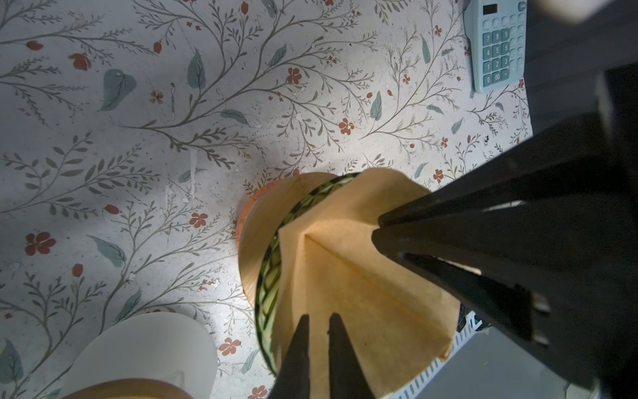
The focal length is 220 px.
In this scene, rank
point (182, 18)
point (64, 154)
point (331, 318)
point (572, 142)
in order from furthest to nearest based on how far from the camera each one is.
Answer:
point (182, 18) > point (64, 154) > point (331, 318) > point (572, 142)

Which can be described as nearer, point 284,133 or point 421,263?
point 421,263

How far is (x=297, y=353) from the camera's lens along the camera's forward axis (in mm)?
72

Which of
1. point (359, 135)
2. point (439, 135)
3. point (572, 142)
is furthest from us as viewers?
point (439, 135)

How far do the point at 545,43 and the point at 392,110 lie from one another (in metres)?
0.383

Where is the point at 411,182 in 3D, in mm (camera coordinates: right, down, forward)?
(44, -8, 108)

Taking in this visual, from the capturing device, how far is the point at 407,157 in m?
0.301

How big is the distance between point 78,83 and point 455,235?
0.261m

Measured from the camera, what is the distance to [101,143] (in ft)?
0.576

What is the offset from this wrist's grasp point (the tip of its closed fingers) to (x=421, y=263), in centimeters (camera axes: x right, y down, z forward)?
(4.7, -2.4, 0.7)

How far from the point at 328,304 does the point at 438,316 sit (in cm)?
5.9

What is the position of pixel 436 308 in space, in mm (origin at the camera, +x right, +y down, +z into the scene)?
(63, 55, 121)

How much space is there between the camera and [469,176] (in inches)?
3.27

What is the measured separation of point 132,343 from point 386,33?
1.218 feet

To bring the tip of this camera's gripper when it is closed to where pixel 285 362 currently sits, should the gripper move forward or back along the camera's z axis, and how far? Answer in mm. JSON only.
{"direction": "back", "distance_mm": 25}

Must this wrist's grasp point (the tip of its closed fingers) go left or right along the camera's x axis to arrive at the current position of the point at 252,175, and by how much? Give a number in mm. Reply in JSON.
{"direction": "left", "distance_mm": 66}

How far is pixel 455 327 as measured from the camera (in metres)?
0.120

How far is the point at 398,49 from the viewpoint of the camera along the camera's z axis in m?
0.283

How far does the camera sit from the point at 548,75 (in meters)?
0.427

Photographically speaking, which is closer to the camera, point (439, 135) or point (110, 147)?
point (110, 147)

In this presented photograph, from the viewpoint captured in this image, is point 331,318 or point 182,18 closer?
point 331,318

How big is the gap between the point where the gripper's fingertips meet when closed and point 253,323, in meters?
0.170

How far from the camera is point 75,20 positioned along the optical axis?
0.165 meters

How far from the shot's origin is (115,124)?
0.178 m

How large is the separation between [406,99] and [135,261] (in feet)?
1.102

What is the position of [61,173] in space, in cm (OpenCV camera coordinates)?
(-19.3, -1.8, 16.8)

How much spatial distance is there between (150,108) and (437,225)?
0.741ft
